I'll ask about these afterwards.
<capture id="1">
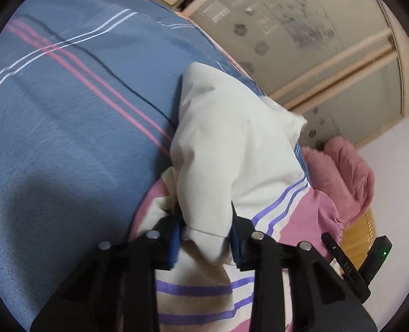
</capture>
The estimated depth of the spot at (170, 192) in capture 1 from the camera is 111 millimeters.
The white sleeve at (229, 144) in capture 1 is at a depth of 111 millimeters.
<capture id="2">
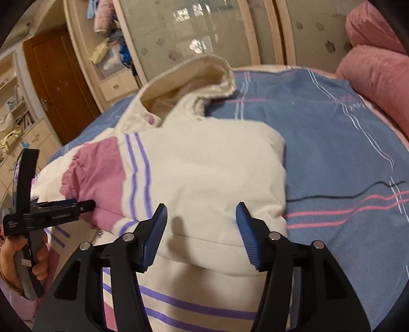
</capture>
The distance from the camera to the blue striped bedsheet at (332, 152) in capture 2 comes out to 194 millimeters.
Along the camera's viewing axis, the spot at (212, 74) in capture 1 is 165 millimeters out.
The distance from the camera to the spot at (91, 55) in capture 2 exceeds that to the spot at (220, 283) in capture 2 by 764 millimeters.
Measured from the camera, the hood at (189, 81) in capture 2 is 397 millimeters away.
